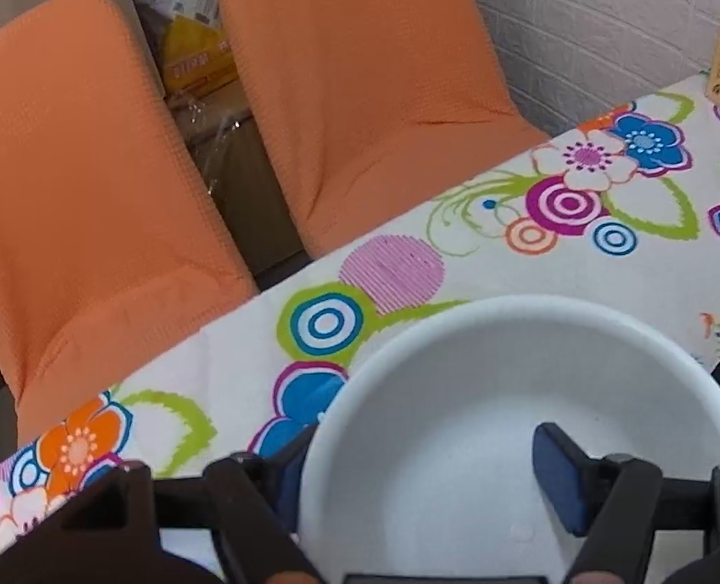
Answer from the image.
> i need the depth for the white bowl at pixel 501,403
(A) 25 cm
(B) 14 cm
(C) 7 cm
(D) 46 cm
B
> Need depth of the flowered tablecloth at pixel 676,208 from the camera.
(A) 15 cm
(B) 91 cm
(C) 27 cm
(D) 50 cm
C
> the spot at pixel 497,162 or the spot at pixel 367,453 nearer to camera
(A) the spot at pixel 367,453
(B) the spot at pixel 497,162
A
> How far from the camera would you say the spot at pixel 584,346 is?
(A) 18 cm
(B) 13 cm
B
